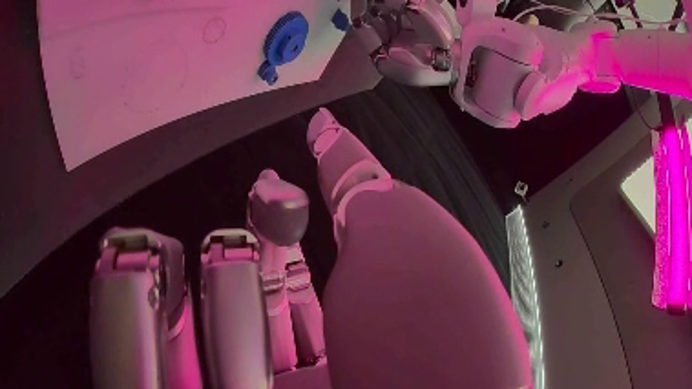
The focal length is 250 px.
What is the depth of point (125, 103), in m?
0.147
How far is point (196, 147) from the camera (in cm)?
28.5
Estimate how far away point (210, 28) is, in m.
0.170
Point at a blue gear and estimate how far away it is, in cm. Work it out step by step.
Location: (287, 37)
Edges: (267, 59), (306, 20)
Apparent span = √((306 − 267)² + (59 − 20)²) = 55 px
Physical span ≈ 5.8 cm
Depth = focal length × physical span ÷ apparent span = 250 × 5.8 ÷ 55 = 26.4 cm
